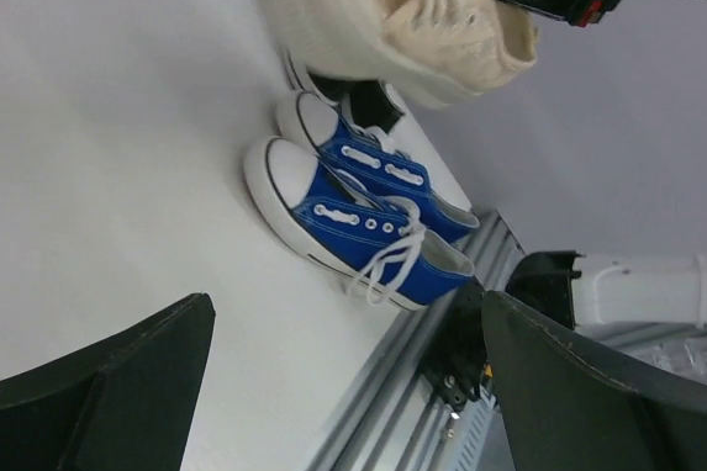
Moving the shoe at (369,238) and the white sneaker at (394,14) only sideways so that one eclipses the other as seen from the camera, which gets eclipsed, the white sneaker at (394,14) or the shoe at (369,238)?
The shoe.
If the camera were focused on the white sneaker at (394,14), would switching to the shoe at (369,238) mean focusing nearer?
No.
